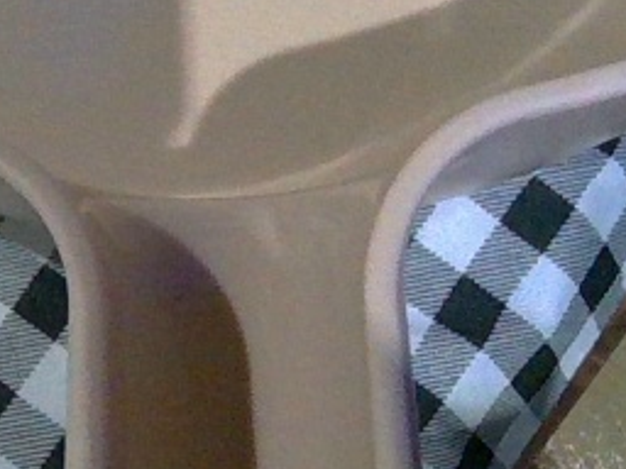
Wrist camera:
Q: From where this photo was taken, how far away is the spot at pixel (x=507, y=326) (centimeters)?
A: 17.1 centimeters
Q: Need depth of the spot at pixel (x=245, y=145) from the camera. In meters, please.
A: 0.160 meters
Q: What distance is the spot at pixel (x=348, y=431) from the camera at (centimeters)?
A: 8.5 centimeters
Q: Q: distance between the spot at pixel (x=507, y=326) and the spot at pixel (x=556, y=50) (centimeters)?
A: 4.5 centimeters
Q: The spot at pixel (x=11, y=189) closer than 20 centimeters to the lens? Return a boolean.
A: True
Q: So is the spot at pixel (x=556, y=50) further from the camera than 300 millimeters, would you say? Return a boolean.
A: False
